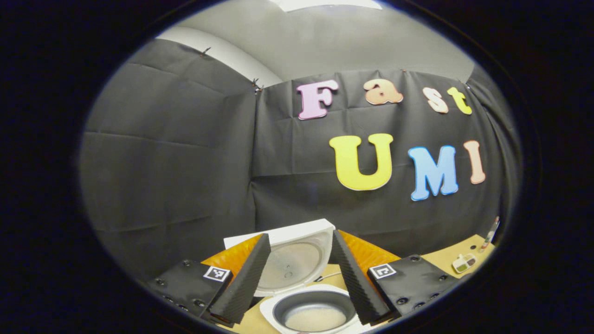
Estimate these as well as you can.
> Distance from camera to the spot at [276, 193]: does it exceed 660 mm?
Yes.
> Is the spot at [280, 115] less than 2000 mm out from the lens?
Yes.
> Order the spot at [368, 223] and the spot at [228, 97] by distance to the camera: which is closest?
The spot at [368, 223] is in front.
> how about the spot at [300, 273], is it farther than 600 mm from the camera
No.
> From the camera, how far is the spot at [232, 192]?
I'd estimate 817 mm.
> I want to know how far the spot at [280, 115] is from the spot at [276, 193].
The distance is about 620 mm.
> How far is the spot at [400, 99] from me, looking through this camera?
Looks like 657 mm.
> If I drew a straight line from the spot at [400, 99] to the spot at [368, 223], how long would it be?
About 855 mm apart.
